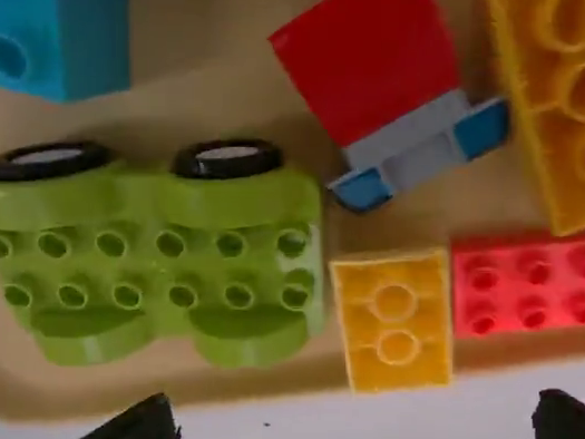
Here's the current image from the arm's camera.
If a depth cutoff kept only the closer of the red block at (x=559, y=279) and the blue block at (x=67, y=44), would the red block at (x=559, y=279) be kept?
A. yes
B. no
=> B. no
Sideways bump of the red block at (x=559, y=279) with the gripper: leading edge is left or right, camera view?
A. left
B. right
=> B. right
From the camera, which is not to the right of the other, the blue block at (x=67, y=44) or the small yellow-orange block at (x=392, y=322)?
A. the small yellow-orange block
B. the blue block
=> B. the blue block
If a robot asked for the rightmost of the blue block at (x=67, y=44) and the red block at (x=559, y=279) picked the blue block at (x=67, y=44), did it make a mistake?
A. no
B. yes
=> B. yes
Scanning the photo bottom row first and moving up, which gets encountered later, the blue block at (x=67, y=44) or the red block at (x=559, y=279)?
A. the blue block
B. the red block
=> A. the blue block
